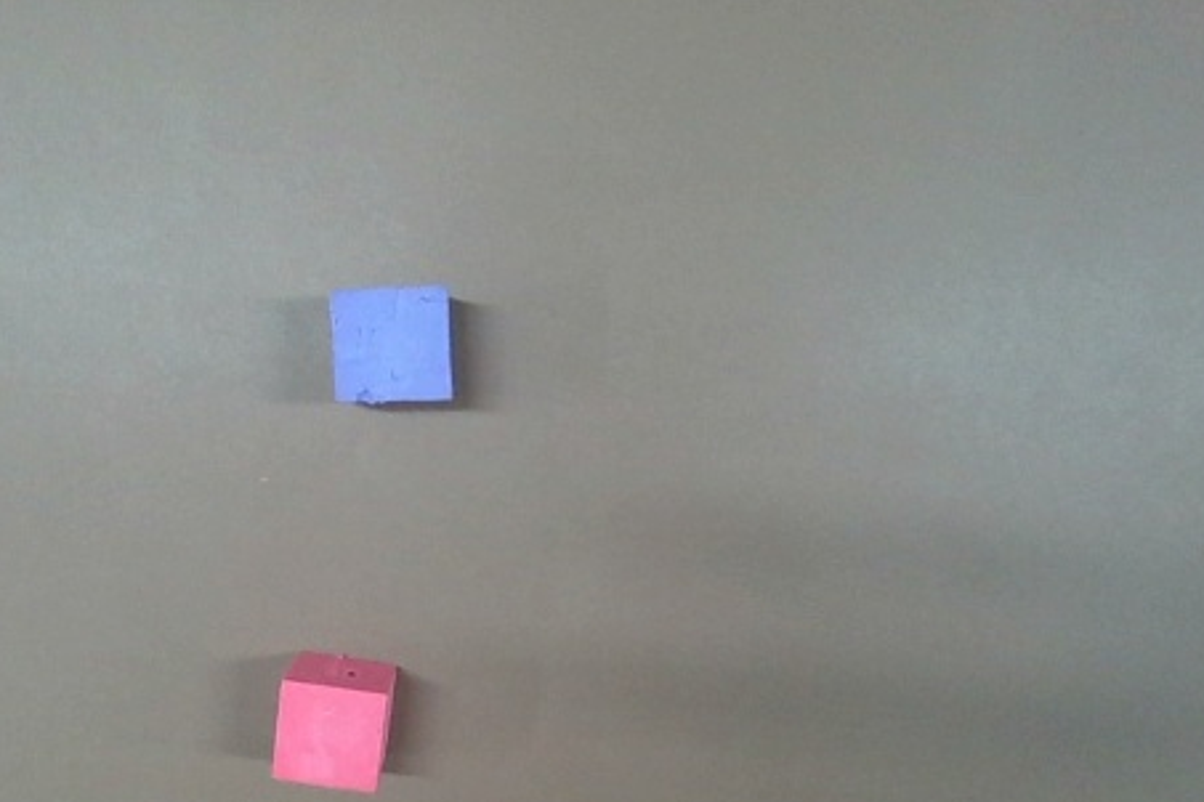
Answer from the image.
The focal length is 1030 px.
the pinkish-red cube at (336, 697), width
A rough figure will do. 63 mm.
Tell me if the purple-blue block at (389, 330) is wider than 25 mm. (Y/N) Y.
How far back from the lens is the pinkish-red cube at (336, 697)? A rough figure will do. 574 mm.
